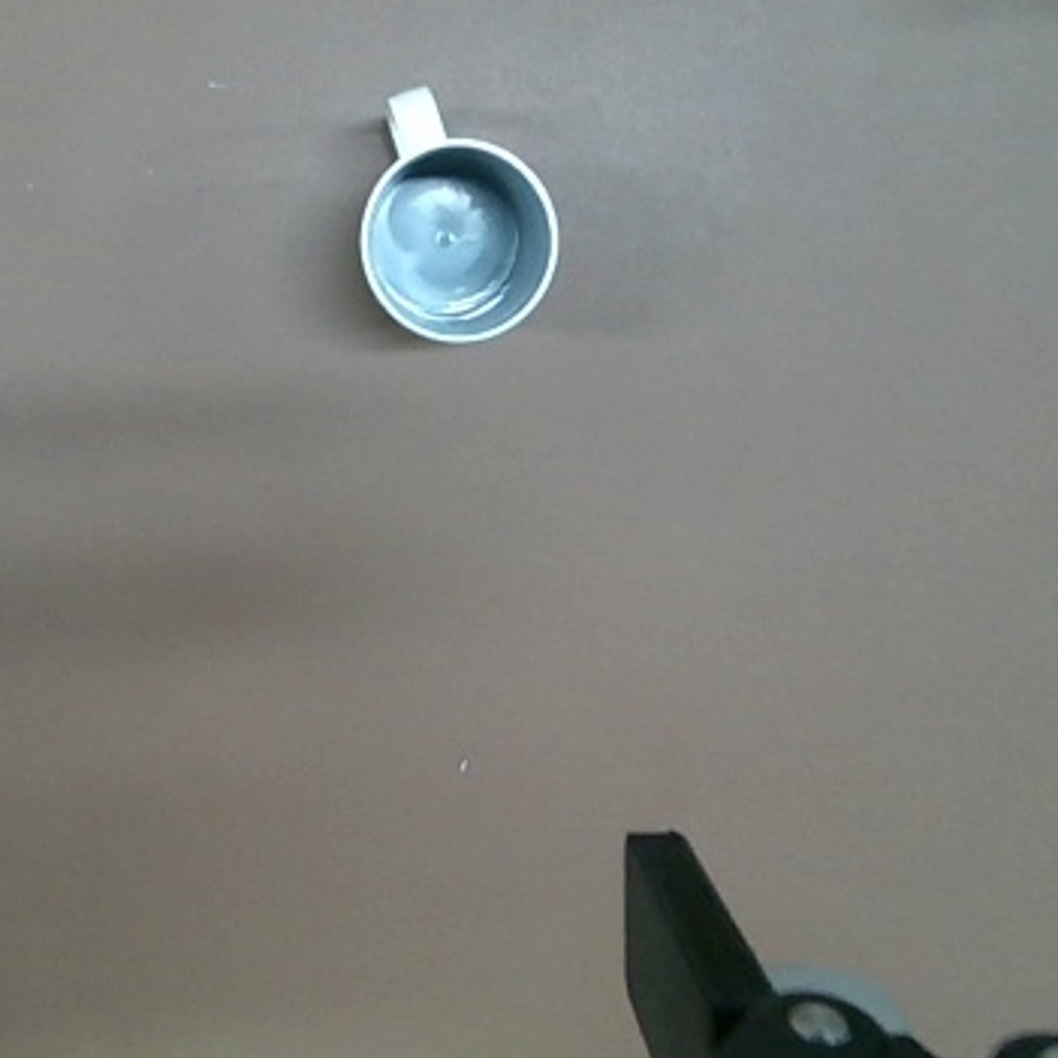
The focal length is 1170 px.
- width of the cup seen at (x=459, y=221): 9.2 centimetres
